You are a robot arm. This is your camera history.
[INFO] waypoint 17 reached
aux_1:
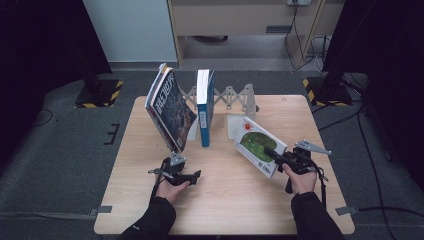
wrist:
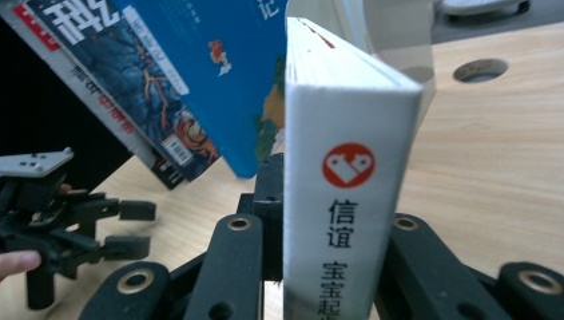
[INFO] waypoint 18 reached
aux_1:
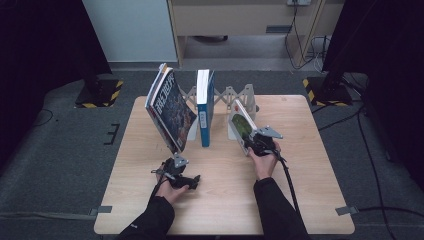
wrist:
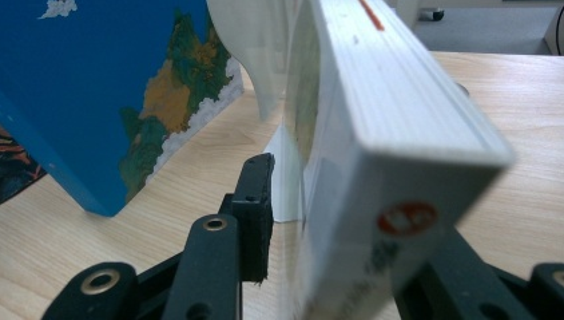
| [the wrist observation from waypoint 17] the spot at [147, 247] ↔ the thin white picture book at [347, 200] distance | 28.4 cm |
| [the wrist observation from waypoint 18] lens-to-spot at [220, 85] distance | 26.6 cm |
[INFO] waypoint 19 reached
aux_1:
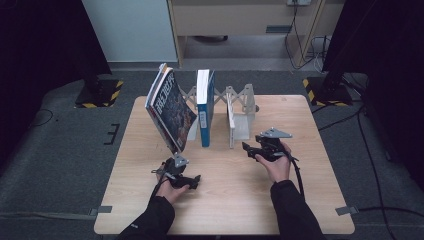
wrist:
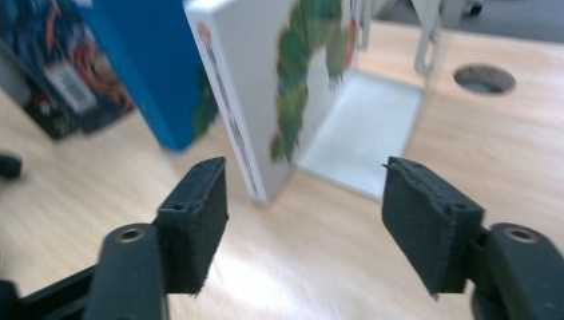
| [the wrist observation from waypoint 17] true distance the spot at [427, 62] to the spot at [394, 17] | 9.3 cm |
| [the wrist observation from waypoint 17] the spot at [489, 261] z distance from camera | 17.3 cm |
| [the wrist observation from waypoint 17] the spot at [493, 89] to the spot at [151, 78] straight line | 38.6 cm |
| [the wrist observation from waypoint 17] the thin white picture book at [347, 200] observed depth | 5.1 cm |
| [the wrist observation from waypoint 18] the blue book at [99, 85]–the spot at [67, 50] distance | 2.4 cm |
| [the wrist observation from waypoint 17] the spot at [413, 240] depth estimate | 6.6 cm |
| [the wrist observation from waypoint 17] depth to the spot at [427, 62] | 28.8 cm |
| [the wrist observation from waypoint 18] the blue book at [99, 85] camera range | 16.8 cm |
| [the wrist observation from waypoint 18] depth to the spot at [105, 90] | 17.3 cm |
